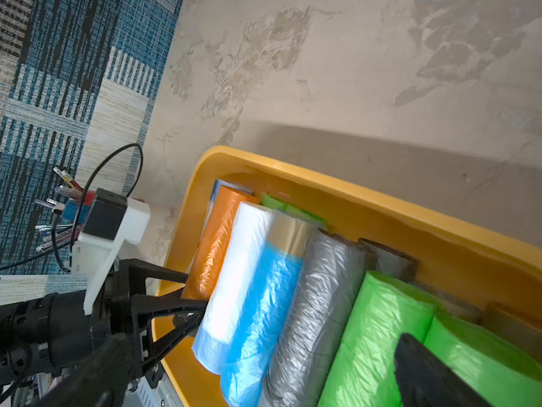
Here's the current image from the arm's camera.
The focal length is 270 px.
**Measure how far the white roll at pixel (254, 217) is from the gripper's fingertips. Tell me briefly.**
Close to 15.5 centimetres.

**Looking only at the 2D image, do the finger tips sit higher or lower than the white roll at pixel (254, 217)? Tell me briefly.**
The finger tips are lower in the 2D image.

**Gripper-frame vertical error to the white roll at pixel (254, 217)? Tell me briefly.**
Go 3.8 centimetres down.

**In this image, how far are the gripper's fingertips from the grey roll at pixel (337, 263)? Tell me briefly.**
That's about 9.9 centimetres.

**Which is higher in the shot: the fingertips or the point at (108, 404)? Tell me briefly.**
In the shot, the fingertips appear higher than the point at (108, 404).

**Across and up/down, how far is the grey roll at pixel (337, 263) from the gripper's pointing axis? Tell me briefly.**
Shift 4.9 centimetres right and 2.9 centimetres down.

